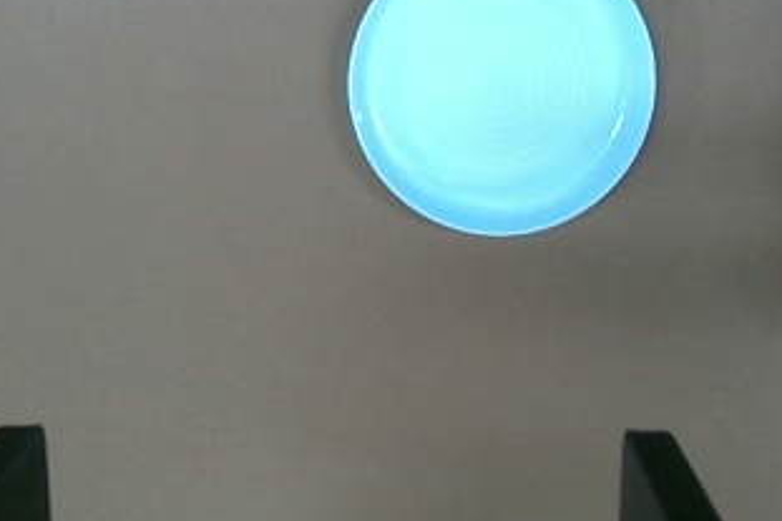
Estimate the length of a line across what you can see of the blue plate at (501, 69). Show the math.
Actual size ≈ 18.5 cm
Edge pixels: (350, 83), (655, 83)
Size in the image = 655 - 350 = 305 px
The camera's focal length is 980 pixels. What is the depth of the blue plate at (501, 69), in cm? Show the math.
Distance = focal length · actual size / size in the image = 980 · 18.5 / 305 = 59.4 cm
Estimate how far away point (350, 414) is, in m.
0.633
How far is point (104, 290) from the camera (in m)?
0.623
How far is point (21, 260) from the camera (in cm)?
62.0
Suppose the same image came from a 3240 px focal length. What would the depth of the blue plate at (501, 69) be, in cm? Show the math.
Distance = focal length · actual size / size in the image = 3240 · 18.5 / 305 = 196.5 cm
